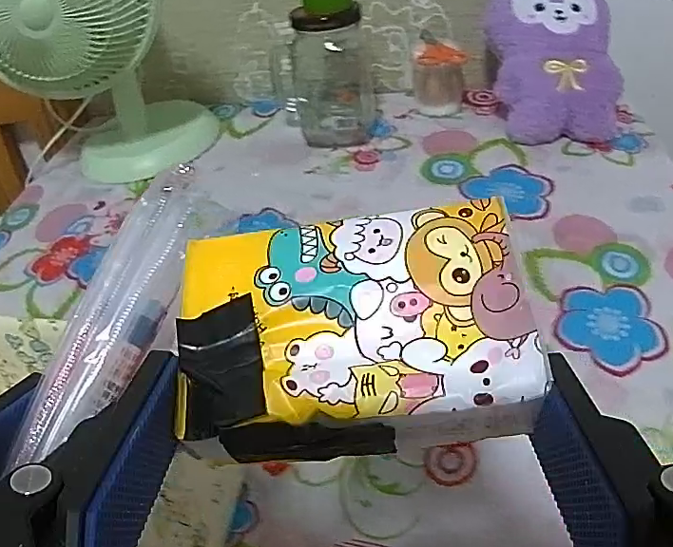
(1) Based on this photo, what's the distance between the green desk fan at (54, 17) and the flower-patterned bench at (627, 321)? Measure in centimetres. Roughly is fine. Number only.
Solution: 53
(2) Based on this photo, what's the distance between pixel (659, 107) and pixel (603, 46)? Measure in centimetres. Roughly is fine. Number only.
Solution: 20
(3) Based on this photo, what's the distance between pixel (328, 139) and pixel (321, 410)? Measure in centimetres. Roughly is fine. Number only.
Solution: 51
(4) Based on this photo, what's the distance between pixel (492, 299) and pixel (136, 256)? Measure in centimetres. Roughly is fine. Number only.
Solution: 9
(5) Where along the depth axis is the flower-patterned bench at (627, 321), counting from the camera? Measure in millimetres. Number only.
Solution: 367
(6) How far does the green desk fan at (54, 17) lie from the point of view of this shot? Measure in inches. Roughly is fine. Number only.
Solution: 17
